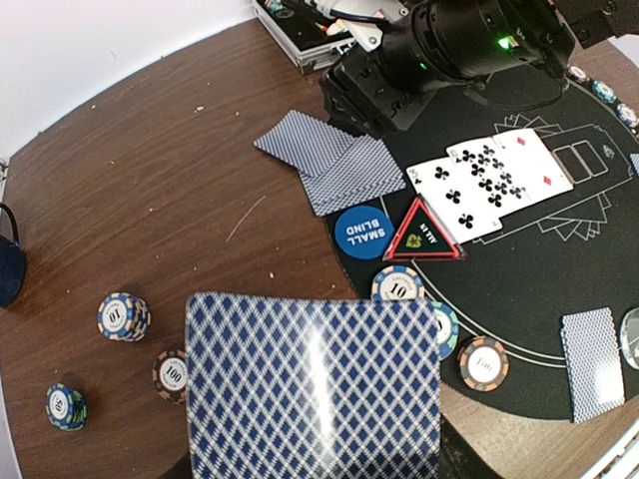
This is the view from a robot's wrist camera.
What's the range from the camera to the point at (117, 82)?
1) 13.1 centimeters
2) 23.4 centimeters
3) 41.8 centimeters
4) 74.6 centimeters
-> 3)
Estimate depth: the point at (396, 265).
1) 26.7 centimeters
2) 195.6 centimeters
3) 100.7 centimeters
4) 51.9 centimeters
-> 1)
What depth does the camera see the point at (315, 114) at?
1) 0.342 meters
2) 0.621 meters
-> 1)
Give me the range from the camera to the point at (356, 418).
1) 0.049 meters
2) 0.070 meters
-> 2)
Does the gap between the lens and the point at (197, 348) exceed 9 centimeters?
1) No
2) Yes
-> 1)
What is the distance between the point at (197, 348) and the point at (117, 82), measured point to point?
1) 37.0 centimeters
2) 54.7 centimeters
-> 2)
